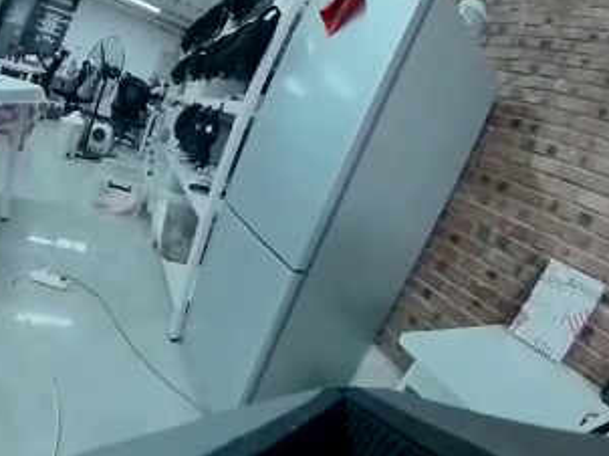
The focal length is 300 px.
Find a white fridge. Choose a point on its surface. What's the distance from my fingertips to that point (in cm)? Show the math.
Where the fingertips would meet: pixel (353, 379), depth ≈ 11.0 cm
White fridge: pixel (372, 118), depth ≈ 66.5 cm
Ahead = object depth − fingertip depth = 66.5 − 11.0 = 55.5 cm
Right of the fingertips ≈ 8.3 cm
Down from the fingertips ≈ -33.1 cm
Distance = √(ahead² + right² + down²) = √(55.5² + 8.3² + (-33.1)²) = 65.2 cm
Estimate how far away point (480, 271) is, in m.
0.976
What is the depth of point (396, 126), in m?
0.726
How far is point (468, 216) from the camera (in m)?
1.045
